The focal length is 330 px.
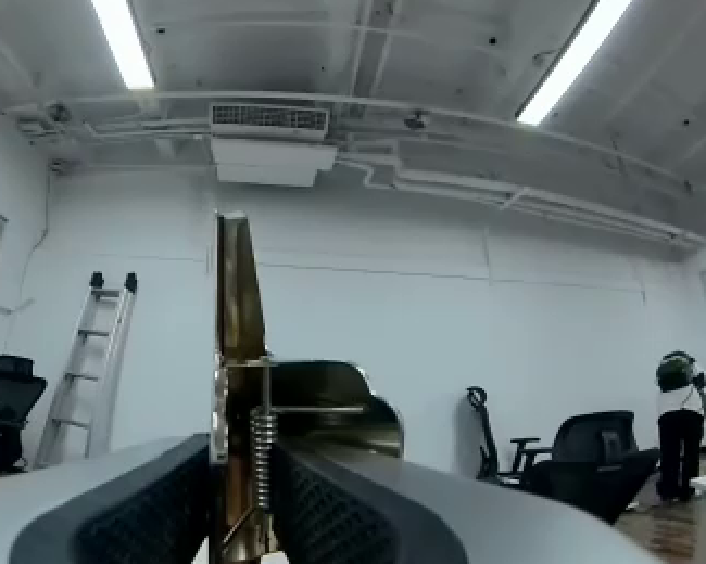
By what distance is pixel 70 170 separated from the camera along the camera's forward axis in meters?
10.750

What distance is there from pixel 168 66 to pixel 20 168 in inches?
295.15

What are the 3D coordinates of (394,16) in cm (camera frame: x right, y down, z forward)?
(178.3, -797.9, 886.0)

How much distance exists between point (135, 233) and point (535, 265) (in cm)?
1796.4

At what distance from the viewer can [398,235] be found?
14456 millimetres

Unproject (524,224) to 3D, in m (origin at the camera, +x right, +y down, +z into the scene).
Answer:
(8.536, -2.726, 16.518)

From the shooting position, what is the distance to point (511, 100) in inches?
537.54

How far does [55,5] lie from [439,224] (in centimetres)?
1655.7

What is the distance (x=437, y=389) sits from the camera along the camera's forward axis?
12677 mm

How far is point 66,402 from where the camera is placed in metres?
8.405

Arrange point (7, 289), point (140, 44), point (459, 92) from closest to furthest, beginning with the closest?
point (140, 44) → point (7, 289) → point (459, 92)

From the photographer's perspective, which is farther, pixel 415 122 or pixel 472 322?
pixel 472 322

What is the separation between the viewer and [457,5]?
31.184 ft

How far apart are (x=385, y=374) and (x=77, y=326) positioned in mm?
11515

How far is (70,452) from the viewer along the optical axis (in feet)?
26.204

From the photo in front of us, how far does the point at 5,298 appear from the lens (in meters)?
8.139

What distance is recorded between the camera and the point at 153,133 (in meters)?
10.430

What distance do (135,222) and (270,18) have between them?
9421 mm

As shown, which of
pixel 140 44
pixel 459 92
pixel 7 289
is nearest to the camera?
pixel 140 44

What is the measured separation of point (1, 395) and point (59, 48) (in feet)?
38.046

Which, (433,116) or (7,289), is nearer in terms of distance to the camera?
(7,289)

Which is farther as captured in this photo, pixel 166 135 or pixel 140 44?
pixel 166 135

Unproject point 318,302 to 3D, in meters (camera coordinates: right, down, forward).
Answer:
(-1.275, 0.779, 12.543)
